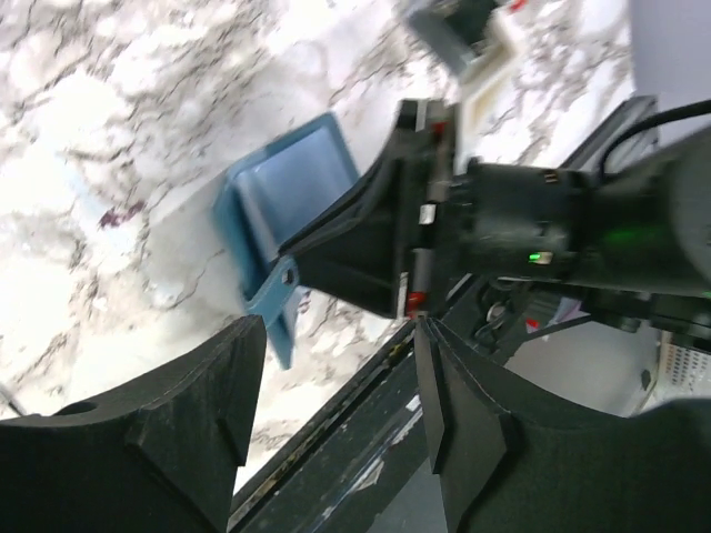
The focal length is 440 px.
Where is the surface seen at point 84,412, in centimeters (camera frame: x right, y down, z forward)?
(-4.3, 2.2, 6.7)

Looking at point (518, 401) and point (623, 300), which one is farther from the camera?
point (623, 300)

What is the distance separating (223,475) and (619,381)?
826mm

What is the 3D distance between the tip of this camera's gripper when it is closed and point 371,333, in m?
0.23

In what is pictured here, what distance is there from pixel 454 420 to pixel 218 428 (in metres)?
0.05

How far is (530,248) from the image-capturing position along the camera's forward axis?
19.7 centimetres

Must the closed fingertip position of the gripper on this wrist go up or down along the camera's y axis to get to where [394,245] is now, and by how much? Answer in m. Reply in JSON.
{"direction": "up", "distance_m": 0.031}

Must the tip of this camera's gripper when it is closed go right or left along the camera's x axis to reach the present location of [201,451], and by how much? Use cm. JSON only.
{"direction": "left", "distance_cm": 2.5}

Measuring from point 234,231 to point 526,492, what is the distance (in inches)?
9.63

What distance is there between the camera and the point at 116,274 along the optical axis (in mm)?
241

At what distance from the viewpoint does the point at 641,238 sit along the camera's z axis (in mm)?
142

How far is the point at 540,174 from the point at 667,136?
550 mm

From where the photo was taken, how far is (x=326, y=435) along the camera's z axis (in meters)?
0.37

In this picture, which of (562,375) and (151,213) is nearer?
(151,213)

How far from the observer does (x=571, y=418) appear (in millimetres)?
63

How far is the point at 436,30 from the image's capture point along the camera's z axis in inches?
6.16

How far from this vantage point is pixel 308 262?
0.24 meters

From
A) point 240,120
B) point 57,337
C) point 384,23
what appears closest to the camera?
point 57,337

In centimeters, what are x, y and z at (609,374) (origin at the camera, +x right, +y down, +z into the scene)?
(41.6, 17.1, 71.8)

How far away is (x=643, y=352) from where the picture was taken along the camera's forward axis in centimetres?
79.4

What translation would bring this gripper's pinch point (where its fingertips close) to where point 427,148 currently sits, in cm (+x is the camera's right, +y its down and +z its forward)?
(3.5, -7.1, 3.3)

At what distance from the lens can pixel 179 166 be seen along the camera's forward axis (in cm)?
24.9

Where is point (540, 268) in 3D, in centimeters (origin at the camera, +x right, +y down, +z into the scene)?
(8.5, -0.2, 20.3)

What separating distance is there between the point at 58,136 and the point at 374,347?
10.48 inches

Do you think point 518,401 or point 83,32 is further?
point 83,32

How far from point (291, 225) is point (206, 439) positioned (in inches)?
8.66

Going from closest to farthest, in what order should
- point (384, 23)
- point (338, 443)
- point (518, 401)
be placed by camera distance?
point (518, 401) → point (384, 23) → point (338, 443)
